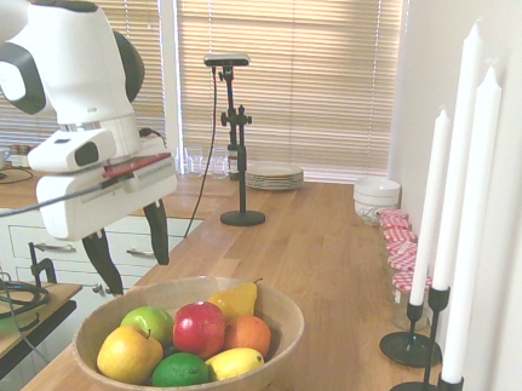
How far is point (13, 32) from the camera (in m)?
0.698
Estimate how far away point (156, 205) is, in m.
0.674
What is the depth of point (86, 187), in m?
0.561
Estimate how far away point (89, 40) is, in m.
0.523
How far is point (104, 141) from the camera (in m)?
0.553
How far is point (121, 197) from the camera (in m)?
0.607
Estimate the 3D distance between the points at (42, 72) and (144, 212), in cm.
21.4
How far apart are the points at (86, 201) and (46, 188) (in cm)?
4.4
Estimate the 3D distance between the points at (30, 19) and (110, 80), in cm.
9.9
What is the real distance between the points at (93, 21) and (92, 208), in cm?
21.1
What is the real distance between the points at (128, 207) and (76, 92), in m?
0.152
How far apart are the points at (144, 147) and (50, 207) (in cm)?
15.3
